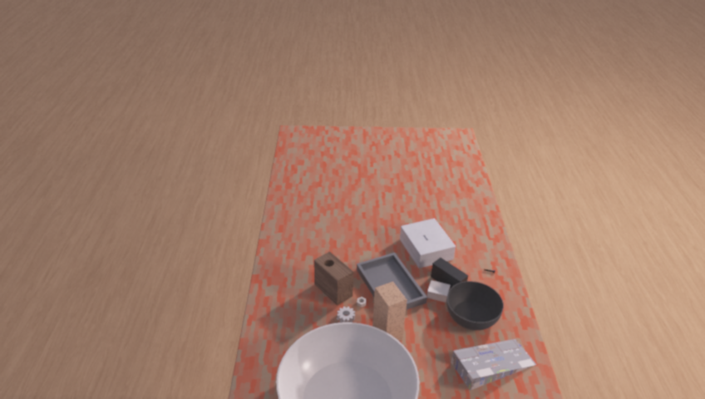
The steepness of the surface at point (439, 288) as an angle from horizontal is 1°.
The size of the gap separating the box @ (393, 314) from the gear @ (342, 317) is 0.036 metres.
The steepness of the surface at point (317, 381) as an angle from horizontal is 0°.
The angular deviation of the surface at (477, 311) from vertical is 90°.
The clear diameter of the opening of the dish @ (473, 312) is 0.100 metres.
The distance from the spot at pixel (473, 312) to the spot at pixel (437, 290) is 0.077 metres.
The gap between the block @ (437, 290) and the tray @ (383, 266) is 0.008 metres.
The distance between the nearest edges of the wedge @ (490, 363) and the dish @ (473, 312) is 0.029 metres.
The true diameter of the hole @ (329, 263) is 0.019 metres.
